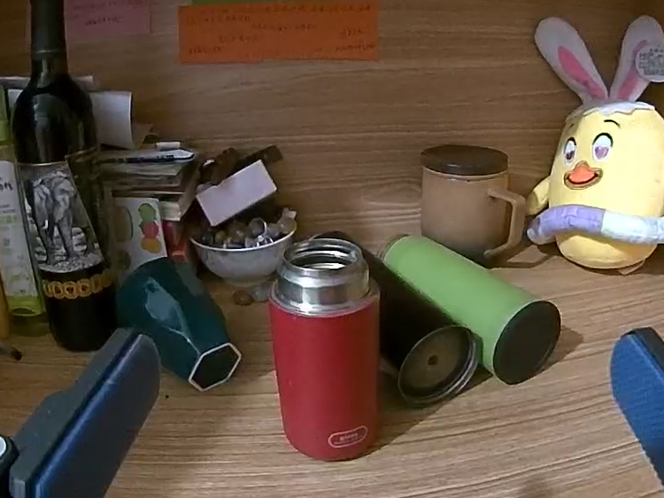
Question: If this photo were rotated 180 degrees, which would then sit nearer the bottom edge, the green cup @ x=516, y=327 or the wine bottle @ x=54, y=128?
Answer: the wine bottle

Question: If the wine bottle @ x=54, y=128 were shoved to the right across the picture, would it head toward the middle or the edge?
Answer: the middle

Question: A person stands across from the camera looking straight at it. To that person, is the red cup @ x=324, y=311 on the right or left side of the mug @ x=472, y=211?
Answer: right

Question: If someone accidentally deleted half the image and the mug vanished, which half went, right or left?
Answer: right

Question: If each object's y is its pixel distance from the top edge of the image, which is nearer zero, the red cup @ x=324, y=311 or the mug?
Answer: the mug

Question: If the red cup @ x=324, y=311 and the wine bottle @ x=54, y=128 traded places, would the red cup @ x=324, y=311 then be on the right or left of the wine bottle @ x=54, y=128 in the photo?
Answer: left

